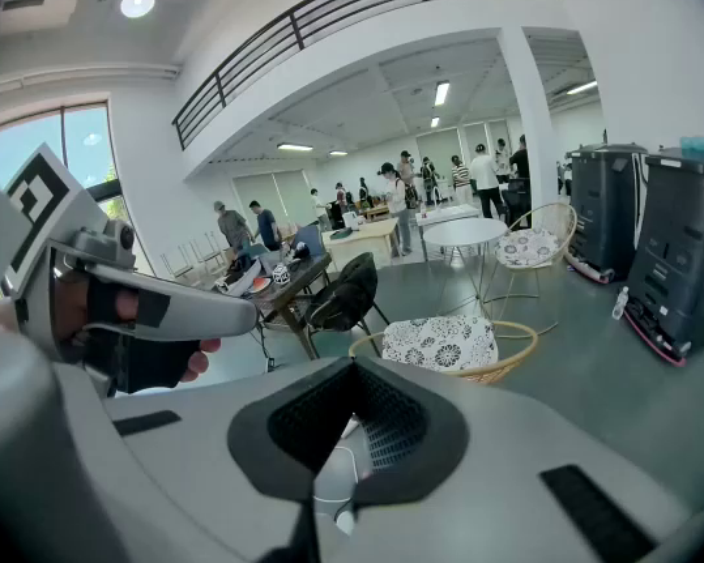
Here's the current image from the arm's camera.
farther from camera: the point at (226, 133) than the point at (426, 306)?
yes

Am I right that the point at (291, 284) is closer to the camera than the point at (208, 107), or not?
yes

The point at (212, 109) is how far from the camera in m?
about 2.21 meters

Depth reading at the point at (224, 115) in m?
about 2.10 meters

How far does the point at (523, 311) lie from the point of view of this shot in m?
about 1.16 meters

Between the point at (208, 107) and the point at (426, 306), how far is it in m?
about 4.52 meters

